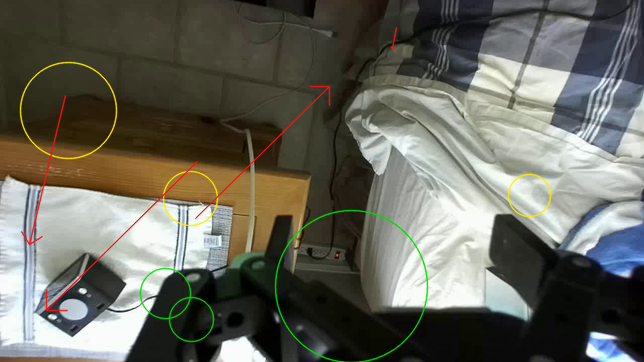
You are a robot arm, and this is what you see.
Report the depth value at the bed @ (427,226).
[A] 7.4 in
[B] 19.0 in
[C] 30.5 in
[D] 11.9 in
C

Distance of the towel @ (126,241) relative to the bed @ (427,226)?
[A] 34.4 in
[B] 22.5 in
B

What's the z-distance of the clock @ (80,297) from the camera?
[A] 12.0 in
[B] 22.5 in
B

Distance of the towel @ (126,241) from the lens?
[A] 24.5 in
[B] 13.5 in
A

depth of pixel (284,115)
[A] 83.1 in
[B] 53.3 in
B

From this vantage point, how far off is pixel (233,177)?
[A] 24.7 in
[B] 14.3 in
A

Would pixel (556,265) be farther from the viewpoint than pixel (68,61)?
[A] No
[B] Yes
A

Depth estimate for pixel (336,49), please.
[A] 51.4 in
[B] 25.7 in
A

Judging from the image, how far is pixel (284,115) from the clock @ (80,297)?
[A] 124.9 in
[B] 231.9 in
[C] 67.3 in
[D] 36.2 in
D

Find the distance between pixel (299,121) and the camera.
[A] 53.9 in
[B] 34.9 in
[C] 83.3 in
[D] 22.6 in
A

